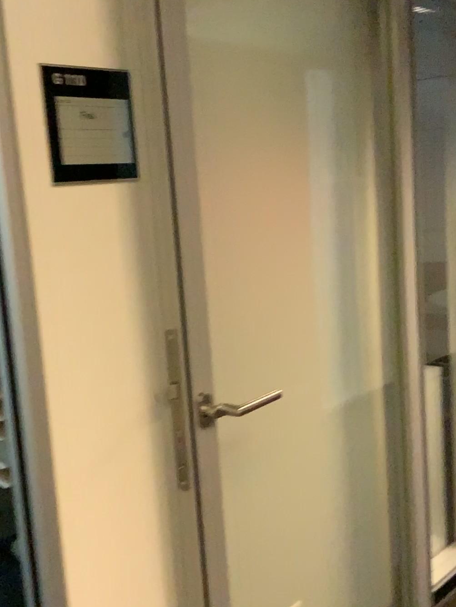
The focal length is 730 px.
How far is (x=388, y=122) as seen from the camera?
6.37 ft

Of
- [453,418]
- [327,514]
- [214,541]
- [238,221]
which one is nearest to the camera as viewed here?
[214,541]

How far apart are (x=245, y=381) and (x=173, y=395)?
15.8 inches

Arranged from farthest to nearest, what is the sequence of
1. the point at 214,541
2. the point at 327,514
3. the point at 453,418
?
the point at 453,418
the point at 327,514
the point at 214,541

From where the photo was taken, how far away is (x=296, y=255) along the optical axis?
187 cm

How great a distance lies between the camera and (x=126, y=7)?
1.31 metres

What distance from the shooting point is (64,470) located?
55.0 inches

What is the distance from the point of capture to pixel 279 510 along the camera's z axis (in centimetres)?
189

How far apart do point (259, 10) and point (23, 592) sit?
138cm

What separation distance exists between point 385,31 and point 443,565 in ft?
6.10

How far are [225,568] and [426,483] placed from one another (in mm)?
1188

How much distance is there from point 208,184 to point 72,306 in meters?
0.45

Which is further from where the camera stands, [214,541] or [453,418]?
[453,418]

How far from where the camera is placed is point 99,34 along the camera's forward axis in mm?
1355

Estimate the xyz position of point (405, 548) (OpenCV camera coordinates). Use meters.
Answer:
(0.57, 0.78, 2.34)

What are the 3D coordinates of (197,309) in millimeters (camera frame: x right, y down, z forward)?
(-62, 13, 1503)

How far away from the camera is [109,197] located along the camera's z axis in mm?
1423

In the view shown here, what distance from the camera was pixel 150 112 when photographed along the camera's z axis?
51.7 inches

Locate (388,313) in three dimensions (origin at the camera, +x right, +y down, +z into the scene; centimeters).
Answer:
(47, 3, 213)

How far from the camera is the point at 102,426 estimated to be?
4.78 ft

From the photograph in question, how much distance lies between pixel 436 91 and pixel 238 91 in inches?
43.5

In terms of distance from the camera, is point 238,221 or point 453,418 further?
point 453,418
